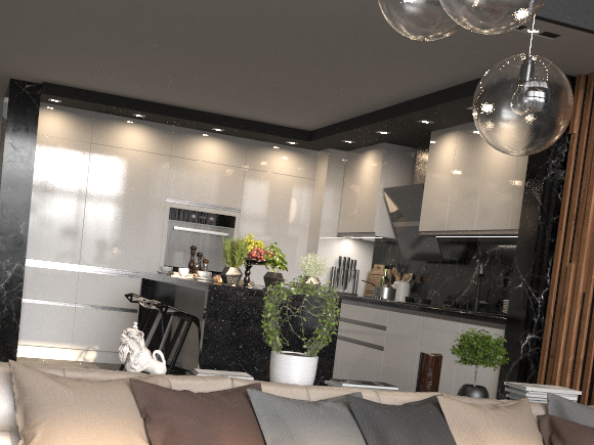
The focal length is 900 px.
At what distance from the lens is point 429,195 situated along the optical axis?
23.7 feet

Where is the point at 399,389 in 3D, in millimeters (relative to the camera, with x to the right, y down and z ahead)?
(798, 1288, 6834)

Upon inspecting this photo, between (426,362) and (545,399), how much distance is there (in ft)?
2.17

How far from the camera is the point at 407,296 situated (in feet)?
26.6

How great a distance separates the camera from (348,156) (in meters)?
8.92

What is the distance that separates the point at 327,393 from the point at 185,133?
545 cm

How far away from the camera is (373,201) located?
8.23 meters

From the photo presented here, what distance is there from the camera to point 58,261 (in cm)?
831

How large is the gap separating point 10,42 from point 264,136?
2.78 meters

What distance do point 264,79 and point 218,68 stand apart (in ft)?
1.20

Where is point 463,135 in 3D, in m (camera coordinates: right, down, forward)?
(1.25, -0.64, 6.87)

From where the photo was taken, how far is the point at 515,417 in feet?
12.1

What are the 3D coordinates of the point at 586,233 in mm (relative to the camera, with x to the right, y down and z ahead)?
(1666, 66, 5172)

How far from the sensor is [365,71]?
6073mm

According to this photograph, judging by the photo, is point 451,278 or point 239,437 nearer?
point 239,437

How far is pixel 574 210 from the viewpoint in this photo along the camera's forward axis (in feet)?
17.5

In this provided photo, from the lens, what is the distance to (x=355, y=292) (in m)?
8.92

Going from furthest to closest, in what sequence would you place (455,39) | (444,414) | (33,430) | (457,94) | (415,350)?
(415,350)
(457,94)
(455,39)
(444,414)
(33,430)

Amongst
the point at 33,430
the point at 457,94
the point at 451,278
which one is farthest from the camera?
the point at 451,278

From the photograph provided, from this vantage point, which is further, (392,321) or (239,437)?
(392,321)

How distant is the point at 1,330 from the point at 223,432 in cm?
522

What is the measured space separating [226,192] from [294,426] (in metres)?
5.75

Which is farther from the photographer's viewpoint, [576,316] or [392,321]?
[392,321]
